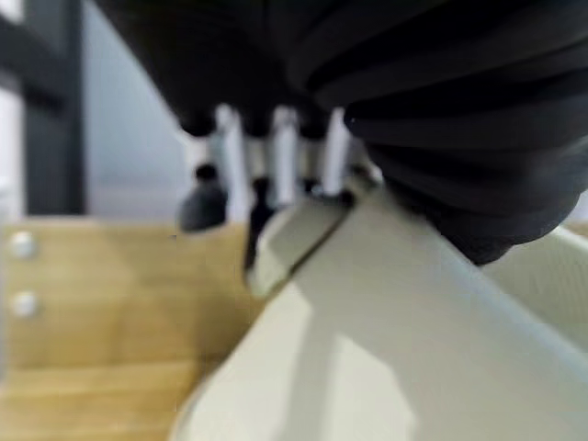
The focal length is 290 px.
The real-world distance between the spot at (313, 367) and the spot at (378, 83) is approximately 8.9 cm.
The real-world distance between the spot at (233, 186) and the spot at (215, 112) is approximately 3.4 cm.
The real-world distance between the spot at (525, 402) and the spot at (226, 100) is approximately 12.3 cm.
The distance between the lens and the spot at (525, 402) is 7.9 cm.
